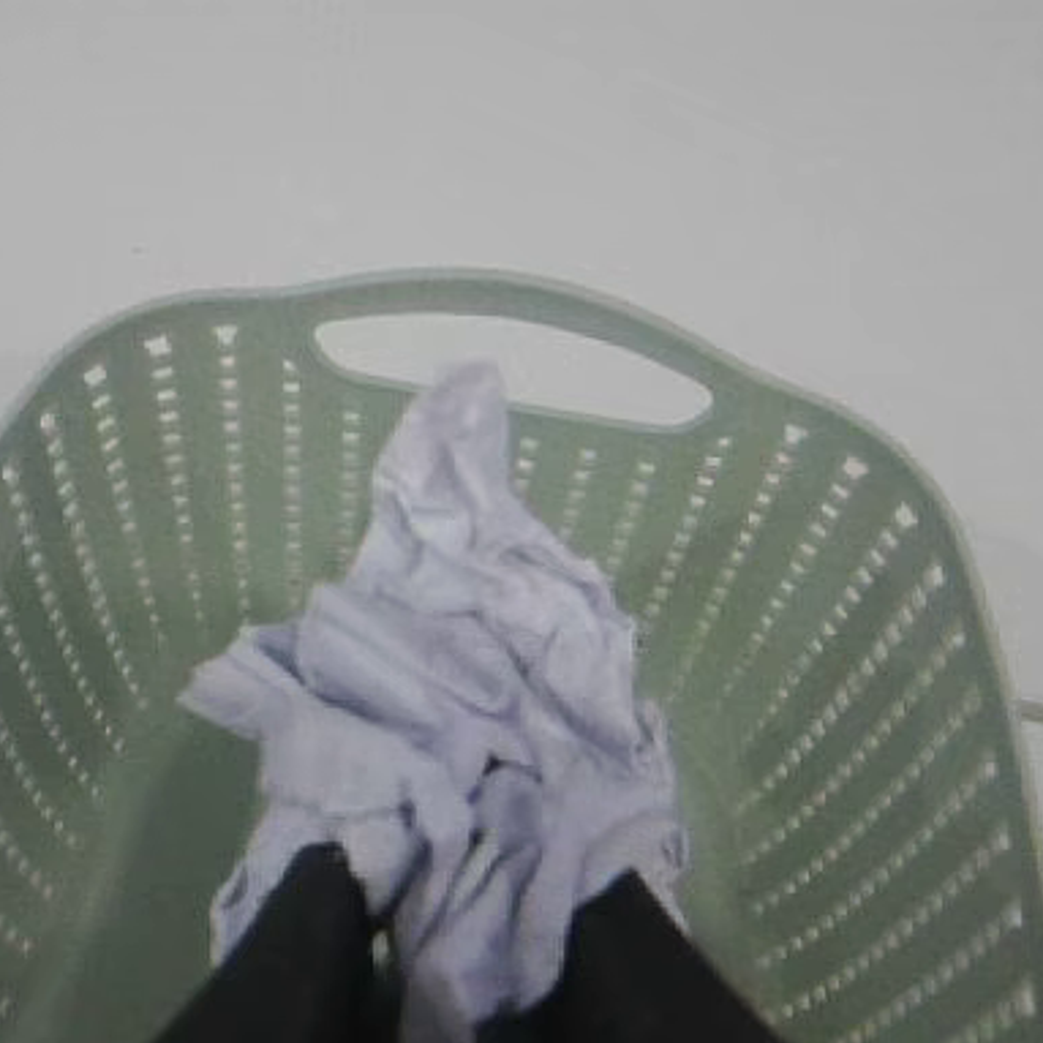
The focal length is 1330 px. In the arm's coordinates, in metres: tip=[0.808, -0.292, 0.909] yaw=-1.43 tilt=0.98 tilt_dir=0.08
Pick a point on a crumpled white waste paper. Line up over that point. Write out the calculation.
Crumpled white waste paper: at (456, 709)
Where the gripper would land: (447, 882)
Offset right in the picture ≈ -0.001 m
Offset up in the picture ≈ 0.010 m
Picture right, in the arm's axes = (cos(yaw), sin(yaw)) = (cos(-1.43), sin(-1.43)) = (0.140, -0.990)
Picture up, in the arm's axes = (-sin(yaw), cos(yaw)) = (0.990, 0.140)
Move = offset right × picture right + offset up × picture up = -0.001 × (0.140, -0.990) + 0.010 × (0.990, 0.140) = (0.010, 0.002) m
Goal = tip + move = (0.808, -0.292) + (0.010, 0.002) = (0.818, -0.290) m
Length of the move = √(0.010² + 0.002²) = 0.010 m
Lined up before moving (within 0.02 m)? 0.010 < 0.02, so yes
